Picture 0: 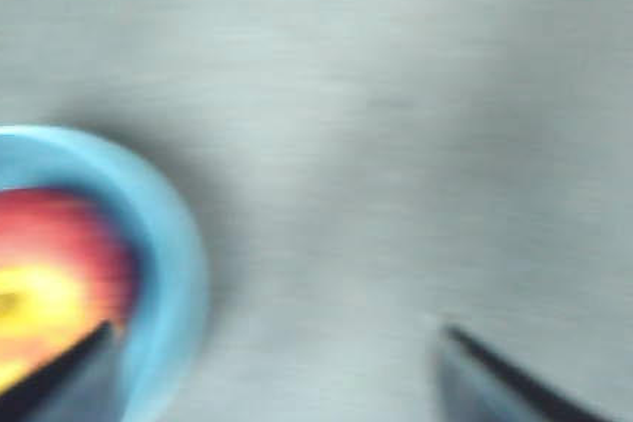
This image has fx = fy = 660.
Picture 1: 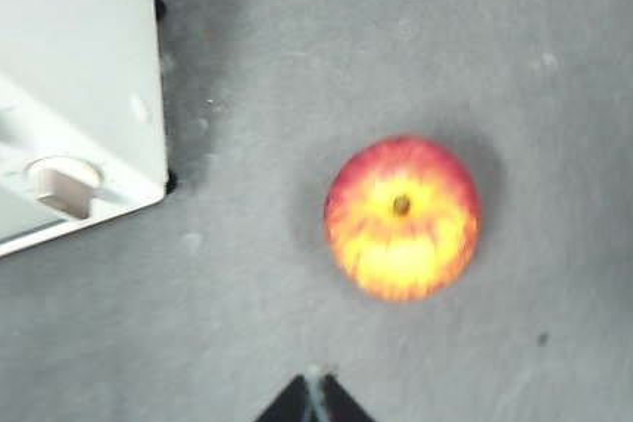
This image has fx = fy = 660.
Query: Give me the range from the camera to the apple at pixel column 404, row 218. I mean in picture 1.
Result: It's about 11.6 inches away.
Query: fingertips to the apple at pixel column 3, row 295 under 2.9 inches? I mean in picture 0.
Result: no
